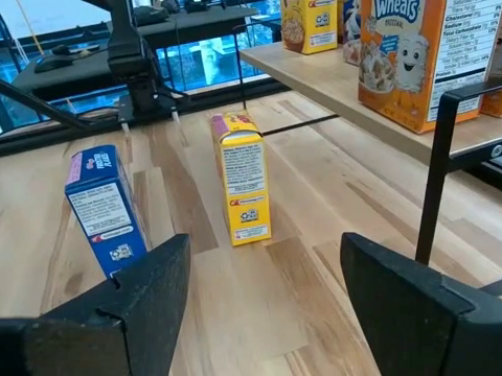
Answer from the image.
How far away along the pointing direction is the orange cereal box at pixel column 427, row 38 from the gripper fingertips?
4.0 inches.
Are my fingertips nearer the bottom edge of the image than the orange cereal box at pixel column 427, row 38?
Yes.
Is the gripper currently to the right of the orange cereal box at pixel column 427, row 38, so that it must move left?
No.
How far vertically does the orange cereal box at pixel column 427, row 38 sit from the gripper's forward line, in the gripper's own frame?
2.7 inches up.
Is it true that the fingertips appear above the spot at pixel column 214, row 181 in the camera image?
No.
